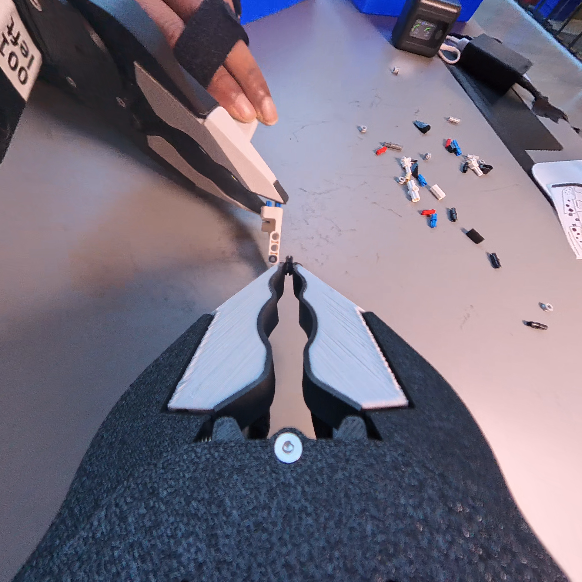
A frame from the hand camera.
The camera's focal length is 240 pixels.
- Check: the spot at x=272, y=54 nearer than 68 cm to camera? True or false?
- True.
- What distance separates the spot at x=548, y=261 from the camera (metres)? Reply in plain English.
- Along the camera's viewing axis, the spot at x=548, y=261 is 0.262 m out.
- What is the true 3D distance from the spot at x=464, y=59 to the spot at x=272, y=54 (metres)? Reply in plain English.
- The spot at x=272, y=54 lies at a distance from the spot at x=464, y=59 of about 0.336 m.
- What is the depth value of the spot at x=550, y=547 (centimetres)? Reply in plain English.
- The spot at x=550, y=547 has a depth from the camera of 15.4 cm.
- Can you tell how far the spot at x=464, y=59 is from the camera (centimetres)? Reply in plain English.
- From the viewpoint of this photo, the spot at x=464, y=59 is 40.8 cm away.
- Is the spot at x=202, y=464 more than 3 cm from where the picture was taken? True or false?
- True.
